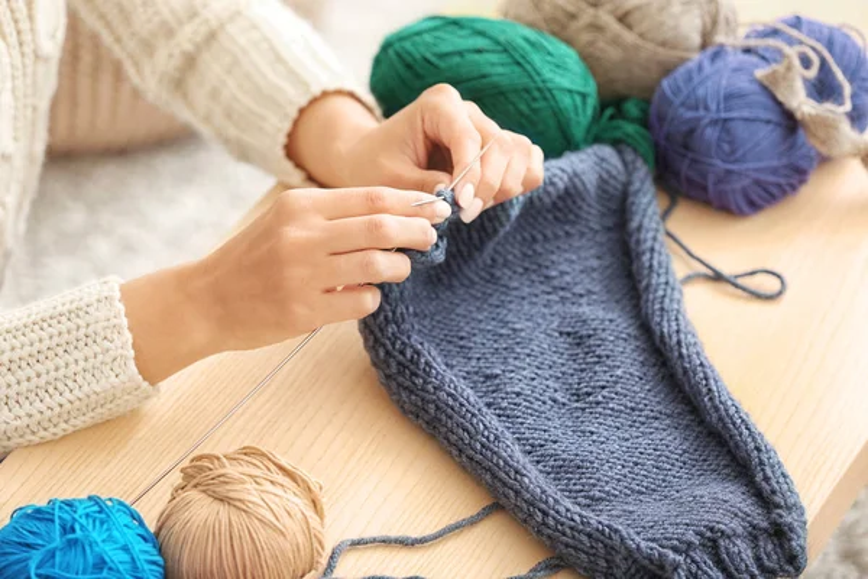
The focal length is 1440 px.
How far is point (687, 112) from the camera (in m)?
0.99
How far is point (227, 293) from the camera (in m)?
0.85
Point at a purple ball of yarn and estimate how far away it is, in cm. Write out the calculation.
Pixel: (726, 135)
Endpoints: (671, 73), (783, 197)
Size in pixels = √((783 - 671)² + (197 - 73)²) = 167 px
Actual size ≈ 11.5 cm
Distance from the camera = focal length × actual size / size in pixels = 1440 × 11.5 / 167 = 99.2 cm
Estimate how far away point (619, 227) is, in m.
0.98
